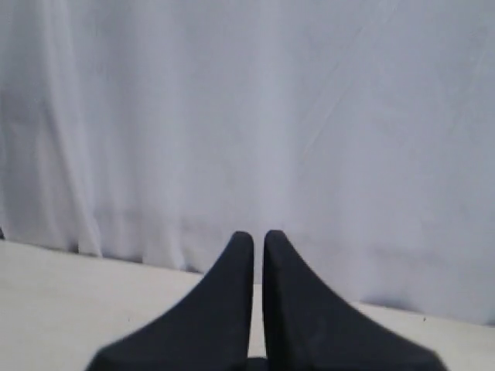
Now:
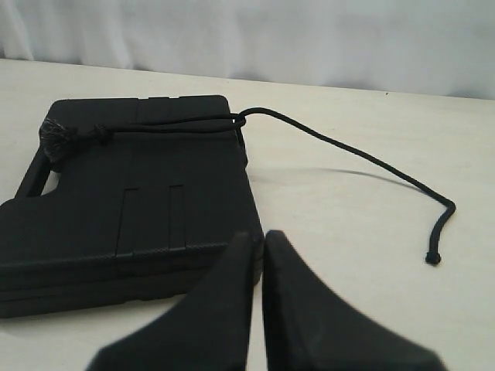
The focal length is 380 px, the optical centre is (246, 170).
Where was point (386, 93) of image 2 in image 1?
[423, 318]
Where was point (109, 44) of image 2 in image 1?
[167, 248]
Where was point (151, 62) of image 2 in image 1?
[201, 266]
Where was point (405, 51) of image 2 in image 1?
[440, 281]
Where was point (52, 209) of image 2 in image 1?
out of view
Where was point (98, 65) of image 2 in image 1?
[156, 262]
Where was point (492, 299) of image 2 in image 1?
out of view
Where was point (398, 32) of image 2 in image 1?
[432, 266]
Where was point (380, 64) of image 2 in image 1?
[417, 289]
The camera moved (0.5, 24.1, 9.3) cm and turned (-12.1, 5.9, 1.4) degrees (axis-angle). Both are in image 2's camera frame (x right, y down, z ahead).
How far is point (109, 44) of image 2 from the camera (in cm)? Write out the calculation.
Same point in image 1: (167, 248)
Lens distortion: small
Corrected for the turn = (167, 248) rotated by (12.1, -5.9, -1.4) degrees = (128, 170)
Disparity in y = 170 − 44 = 126 px
Pixels from centre = 170 − 170 = 0 px
Depth = (focal length × move down − pixels from centre × move ahead) / disparity = (380 × 24.1 − 0 × 9.3) / 126 = (9158 − 0) / 126 = 9158 / 126 = 72.7 cm
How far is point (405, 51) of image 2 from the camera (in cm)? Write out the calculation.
Same point in image 1: (440, 281)
Lens distortion: small
Corrected for the turn = (440, 281) rotated by (12.1, -5.9, -1.4) degrees = (389, 191)
Disparity in y = 191 − 51 = 140 px
Pixels from centre = 191 − 170 = 21 px
Depth = (focal length × move down − pixels from centre × move ahead) / disparity = (380 × 24.1 − 21 × 9.3) / 140 = (9158 − 195.3) / 140 = 8962.7 / 140 = 64.0 cm
